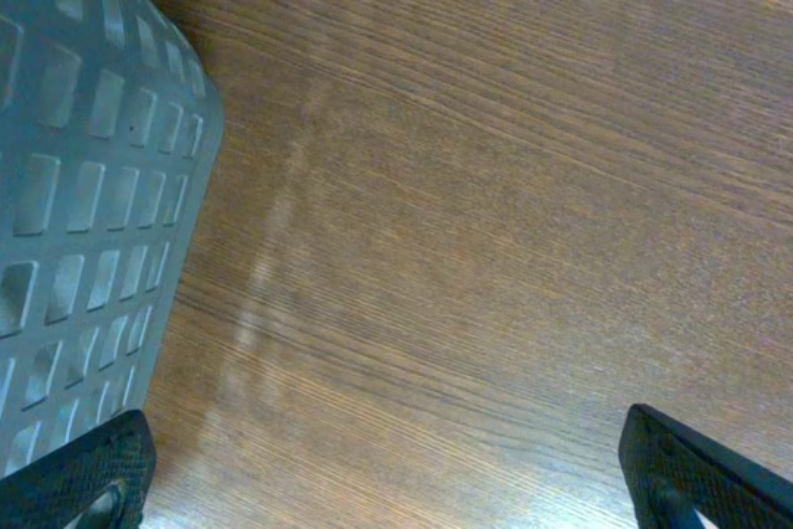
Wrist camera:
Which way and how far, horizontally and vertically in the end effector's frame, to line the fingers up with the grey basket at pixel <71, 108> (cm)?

10.6 centimetres left / 5.0 centimetres up

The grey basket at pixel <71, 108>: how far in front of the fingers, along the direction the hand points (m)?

0.094 metres

